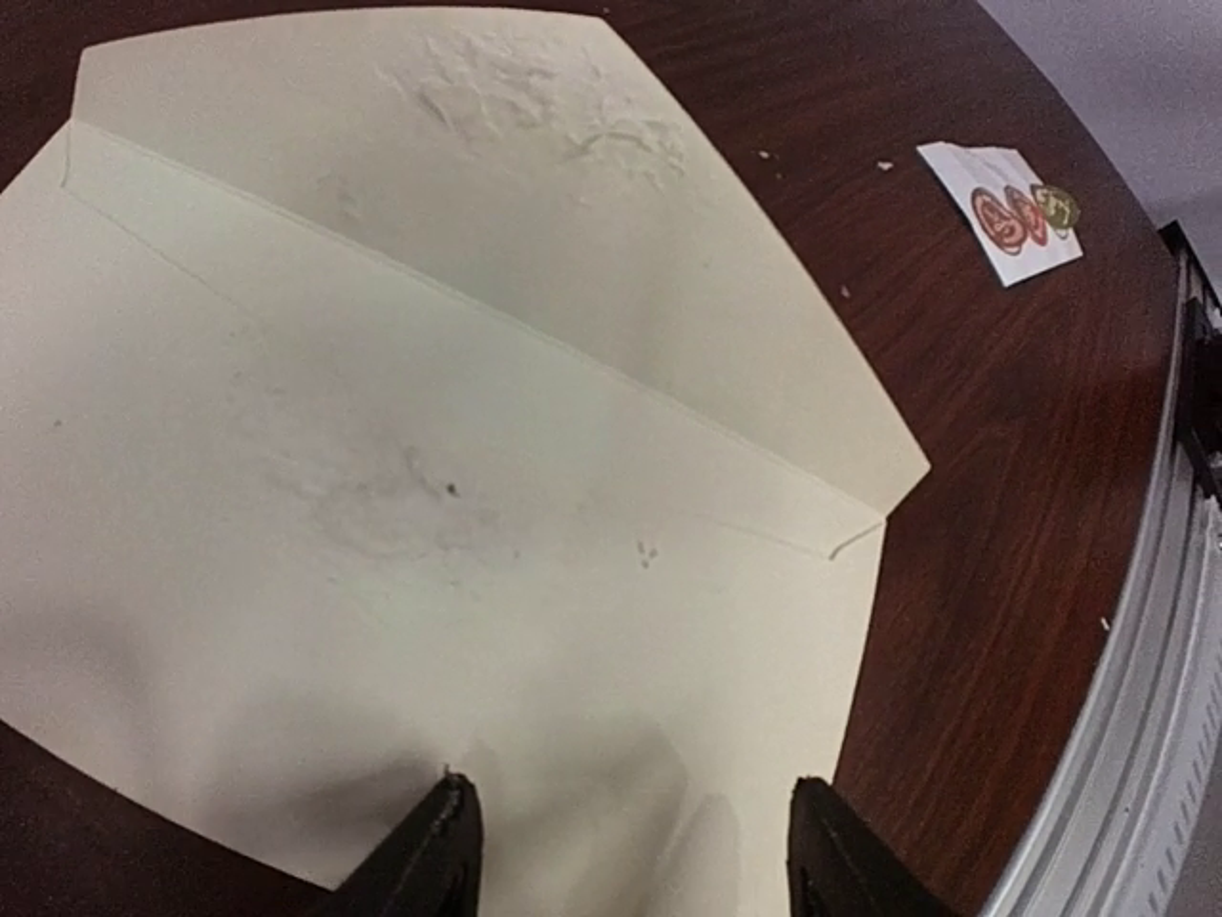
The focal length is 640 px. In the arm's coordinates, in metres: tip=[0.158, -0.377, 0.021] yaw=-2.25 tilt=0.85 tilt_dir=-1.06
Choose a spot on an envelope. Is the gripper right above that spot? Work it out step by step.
Envelope: pixel (443, 434)
Spot straight below the gripper: (604, 798)
Error right in the picture ≈ -0.033 m
Error up in the picture ≈ 0.065 m
Picture right, in the arm's axes = (cos(yaw), sin(yaw)) = (cos(-2.25), sin(-2.25)) = (-0.628, -0.778)
Picture up, in the arm's axes = (-sin(yaw), cos(yaw)) = (0.778, -0.628)
Move = error right · picture right + error up · picture up = -0.033 · (-0.628, -0.778) + 0.065 · (0.778, -0.628) = (0.071, -0.015) m
New position = tip + move = (0.158, -0.377) + (0.071, -0.015) = (0.229, -0.392) m
Length of the move = √(0.071² + (-0.015)²) = 0.073 m
Lined up (within 0.02 m)? 0.073 ≥ 0.02, so no
